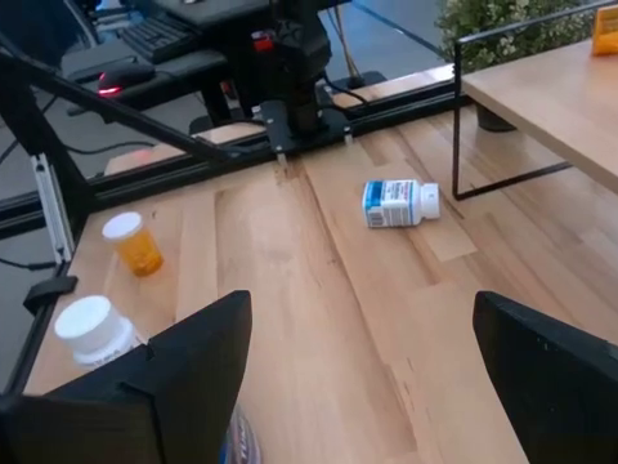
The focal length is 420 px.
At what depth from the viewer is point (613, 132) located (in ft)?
0.922

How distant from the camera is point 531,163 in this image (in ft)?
1.685

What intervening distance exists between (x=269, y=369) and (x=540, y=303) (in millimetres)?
245

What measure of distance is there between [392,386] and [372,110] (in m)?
0.481

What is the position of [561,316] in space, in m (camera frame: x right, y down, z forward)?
(0.215, 0.072, 0.343)

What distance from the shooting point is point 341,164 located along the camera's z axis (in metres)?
0.606

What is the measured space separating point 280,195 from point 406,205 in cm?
19.3

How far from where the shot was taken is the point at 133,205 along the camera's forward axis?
0.640m

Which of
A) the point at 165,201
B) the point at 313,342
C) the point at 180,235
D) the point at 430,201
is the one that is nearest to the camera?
the point at 313,342

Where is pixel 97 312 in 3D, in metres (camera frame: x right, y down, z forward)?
(-0.164, 0.063, 0.331)

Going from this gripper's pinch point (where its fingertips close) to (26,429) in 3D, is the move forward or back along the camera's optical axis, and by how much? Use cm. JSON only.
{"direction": "back", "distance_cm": 7.0}

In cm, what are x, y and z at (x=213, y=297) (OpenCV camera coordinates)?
(-10.2, 7.0, 45.2)

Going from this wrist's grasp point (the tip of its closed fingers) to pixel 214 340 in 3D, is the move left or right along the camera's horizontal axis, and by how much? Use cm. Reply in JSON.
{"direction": "left", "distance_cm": 3.4}

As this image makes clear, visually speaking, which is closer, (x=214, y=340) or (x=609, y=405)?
(x=609, y=405)

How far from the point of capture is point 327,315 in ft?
1.312

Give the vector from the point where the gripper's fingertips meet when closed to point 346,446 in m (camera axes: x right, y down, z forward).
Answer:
(0.012, 0.137, 0.194)

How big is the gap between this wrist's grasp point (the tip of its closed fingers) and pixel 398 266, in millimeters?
330

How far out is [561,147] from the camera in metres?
0.288

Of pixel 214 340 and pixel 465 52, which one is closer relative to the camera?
pixel 214 340

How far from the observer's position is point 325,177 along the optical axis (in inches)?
23.23

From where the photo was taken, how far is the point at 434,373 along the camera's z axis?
1.085 ft

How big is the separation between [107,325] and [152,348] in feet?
0.956

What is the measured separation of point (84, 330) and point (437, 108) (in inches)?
22.65

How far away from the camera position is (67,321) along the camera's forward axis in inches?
12.91

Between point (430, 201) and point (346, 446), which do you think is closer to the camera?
point (346, 446)

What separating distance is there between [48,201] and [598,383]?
2.123 ft

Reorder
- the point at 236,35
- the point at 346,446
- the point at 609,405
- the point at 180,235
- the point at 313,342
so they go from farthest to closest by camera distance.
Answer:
1. the point at 236,35
2. the point at 180,235
3. the point at 313,342
4. the point at 346,446
5. the point at 609,405
